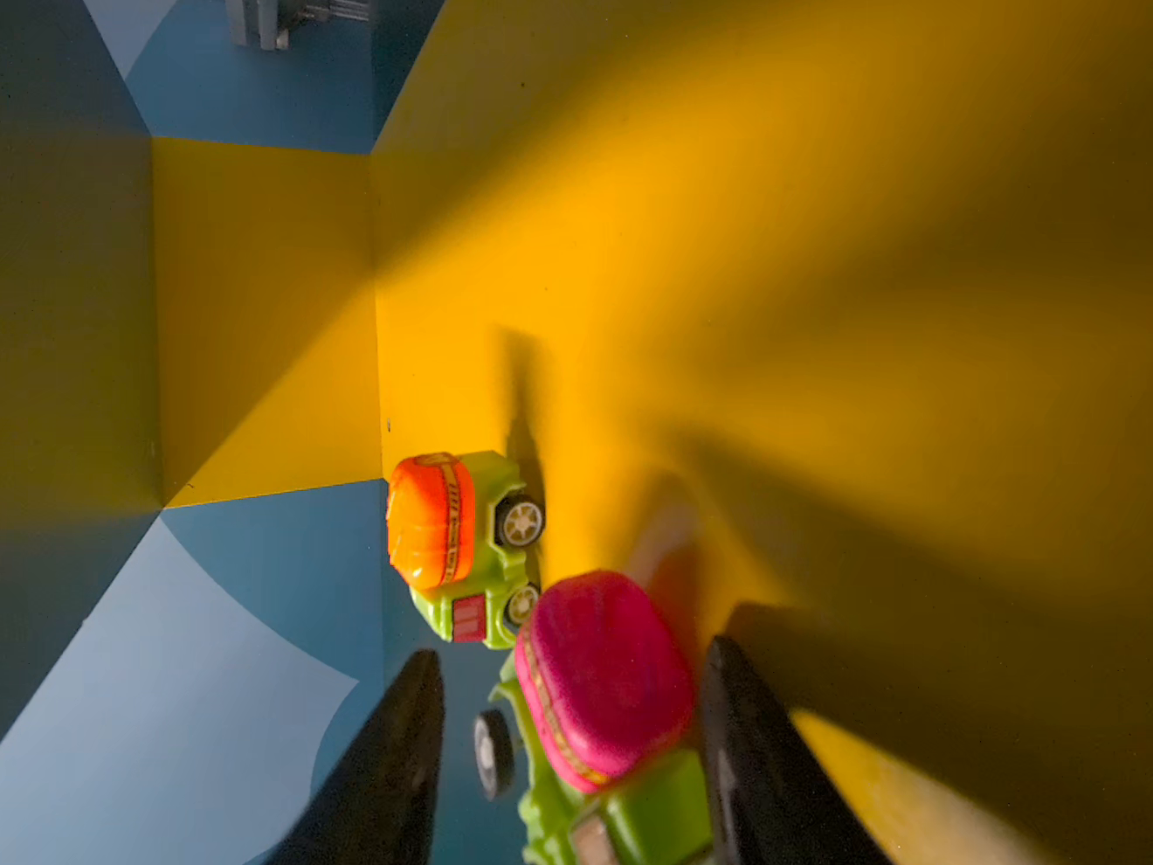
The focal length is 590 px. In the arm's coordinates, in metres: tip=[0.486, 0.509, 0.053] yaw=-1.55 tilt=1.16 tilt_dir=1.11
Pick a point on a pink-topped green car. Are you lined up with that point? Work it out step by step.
Pink-topped green car: pixel (604, 677)
Where the gripper would land if lowered straight down: (570, 685)
Error right in the picture ~ 0.003 m
Error up in the picture ~ 0.001 m
Picture right, in the arm's axes = (cos(yaw), sin(yaw)) = (cos(-1.55), sin(-1.55)) = (0.021, -1.000)
Picture up, in the arm's axes = (-sin(yaw), cos(yaw)) = (1.000, 0.021)
Move = error right * picture right + error up * picture up = 0.003 * (0.021, -1.000) + 0.001 * (1.000, 0.021) = (0.001, -0.003) m
New position = tip + move = (0.486, 0.509) + (0.001, -0.003) = (0.487, 0.506) m
Length of the move = sqrt(0.001**2 + (-0.003)**2) = 0.003 m
Lined up (within 0.02 m)? 0.003 < 0.02, so yes
